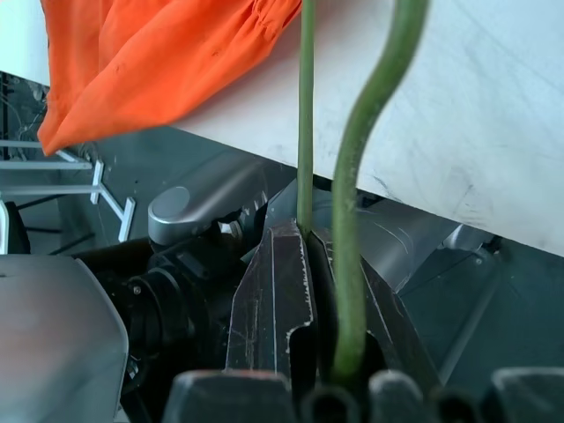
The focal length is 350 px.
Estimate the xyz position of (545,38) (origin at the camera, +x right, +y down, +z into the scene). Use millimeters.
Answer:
(96, -61, 124)

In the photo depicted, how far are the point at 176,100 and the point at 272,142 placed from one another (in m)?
0.068

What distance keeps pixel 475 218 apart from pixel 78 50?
1.094 ft

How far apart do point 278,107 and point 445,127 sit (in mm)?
93

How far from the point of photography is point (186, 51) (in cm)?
20.0

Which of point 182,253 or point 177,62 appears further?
point 182,253

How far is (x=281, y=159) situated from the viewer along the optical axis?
20.1cm

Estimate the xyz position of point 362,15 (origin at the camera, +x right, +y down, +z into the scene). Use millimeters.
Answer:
(41, -92, 164)

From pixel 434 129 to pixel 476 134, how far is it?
0.017 meters

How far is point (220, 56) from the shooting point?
0.188m

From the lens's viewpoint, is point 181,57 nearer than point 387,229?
Yes

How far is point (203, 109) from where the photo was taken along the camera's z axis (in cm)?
24.0

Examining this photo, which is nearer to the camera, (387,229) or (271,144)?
(271,144)

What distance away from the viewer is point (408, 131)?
0.524 feet

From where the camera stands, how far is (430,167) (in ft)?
0.514

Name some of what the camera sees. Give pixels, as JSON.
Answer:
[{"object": "wire", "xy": [352, 176]}]

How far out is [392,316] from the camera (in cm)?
6.2

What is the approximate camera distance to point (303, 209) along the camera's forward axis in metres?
0.090
